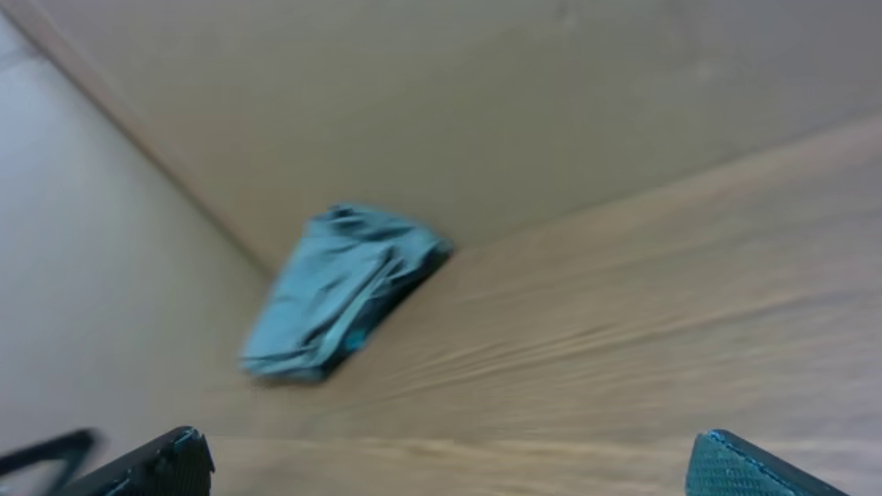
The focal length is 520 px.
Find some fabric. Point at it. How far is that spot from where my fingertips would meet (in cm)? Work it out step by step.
Where the fingertips would meet: at (448, 456), depth ≈ 9.5 cm
Fabric: at (367, 254), depth ≈ 79.1 cm
Forward = object depth - fingertip depth = 79.1 - 9.5 = 69.6 cm
Right of the fingertips ≈ -12.5 cm
Down from the fingertips ≈ -5.5 cm
Straight-line distance = √(forward² + right² + down²) = √(69.6² + (-12.5)² + (-5.5)²) = 70.9 cm
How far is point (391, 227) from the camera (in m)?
0.806
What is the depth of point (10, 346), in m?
0.829
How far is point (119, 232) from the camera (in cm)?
96.6
